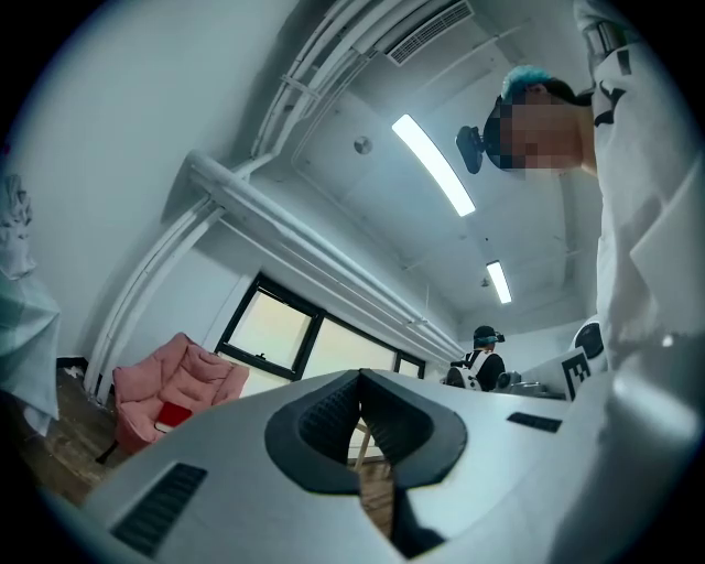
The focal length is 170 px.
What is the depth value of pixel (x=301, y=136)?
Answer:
around 151 centimeters
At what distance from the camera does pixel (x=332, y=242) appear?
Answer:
around 197 centimeters
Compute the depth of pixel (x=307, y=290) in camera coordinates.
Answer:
around 178 centimeters
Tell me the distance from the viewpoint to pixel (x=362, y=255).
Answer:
around 226 centimeters
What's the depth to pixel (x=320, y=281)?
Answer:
around 189 centimeters
